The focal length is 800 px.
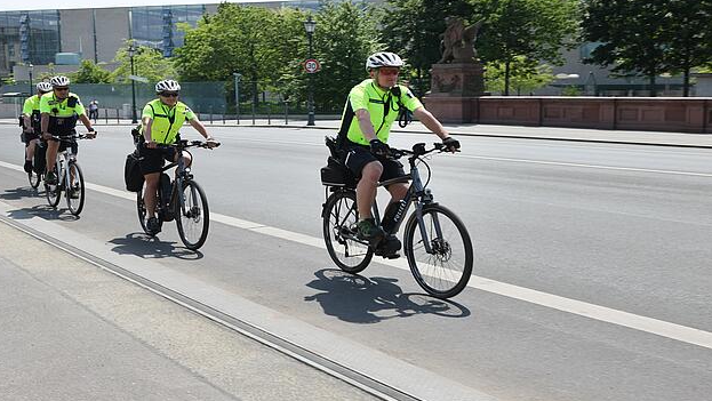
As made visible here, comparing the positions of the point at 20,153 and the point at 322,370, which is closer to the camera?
the point at 322,370

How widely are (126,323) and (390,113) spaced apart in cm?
270

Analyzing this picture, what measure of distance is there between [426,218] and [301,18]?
58.1 meters

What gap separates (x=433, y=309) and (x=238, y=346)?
1621 millimetres

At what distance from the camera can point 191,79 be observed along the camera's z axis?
66.2 m

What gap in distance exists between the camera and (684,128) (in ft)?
92.3

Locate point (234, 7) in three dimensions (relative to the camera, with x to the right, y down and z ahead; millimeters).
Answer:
(-10362, -16522, 67962)

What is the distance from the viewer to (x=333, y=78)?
53252mm

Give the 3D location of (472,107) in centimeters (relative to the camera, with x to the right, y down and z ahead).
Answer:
(533, -424, 3645)

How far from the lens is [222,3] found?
238ft

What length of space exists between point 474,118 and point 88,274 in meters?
30.6

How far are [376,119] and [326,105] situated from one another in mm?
48278

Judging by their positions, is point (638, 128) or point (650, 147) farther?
point (638, 128)

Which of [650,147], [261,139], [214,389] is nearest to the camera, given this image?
[214,389]

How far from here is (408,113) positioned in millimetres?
6850

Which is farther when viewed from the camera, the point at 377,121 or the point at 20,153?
the point at 20,153

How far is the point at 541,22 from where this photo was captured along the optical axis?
52.3 metres

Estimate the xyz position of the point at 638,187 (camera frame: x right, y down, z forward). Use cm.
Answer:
(455, -20, 1286)

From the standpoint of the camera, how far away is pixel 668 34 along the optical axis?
4662 cm

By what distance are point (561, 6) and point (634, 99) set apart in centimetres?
2582

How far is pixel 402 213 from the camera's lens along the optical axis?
6589 millimetres

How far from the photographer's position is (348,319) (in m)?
5.81

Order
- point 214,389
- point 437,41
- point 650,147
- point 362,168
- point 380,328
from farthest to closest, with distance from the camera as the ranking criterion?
1. point 437,41
2. point 650,147
3. point 362,168
4. point 380,328
5. point 214,389
